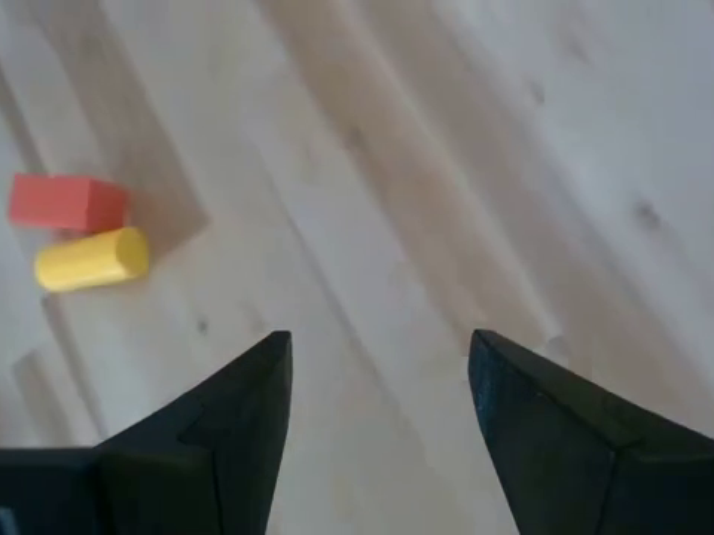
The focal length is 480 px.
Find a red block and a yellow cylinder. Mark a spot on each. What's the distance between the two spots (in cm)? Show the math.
Red block: pixel (64, 201), depth ≈ 27.9 cm
Yellow cylinder: pixel (97, 260), depth ≈ 27.4 cm
Offset in the image plane ≈ 4.1 cm
Depth offset = 27.9 - 27.4 = 0.5 cm
Distance = √(offset in the image plane² + depth offset²) = √(4.1² + 0.5²) = 4.1 cm
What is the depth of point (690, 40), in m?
0.21
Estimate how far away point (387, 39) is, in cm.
25.7
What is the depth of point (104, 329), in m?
0.30
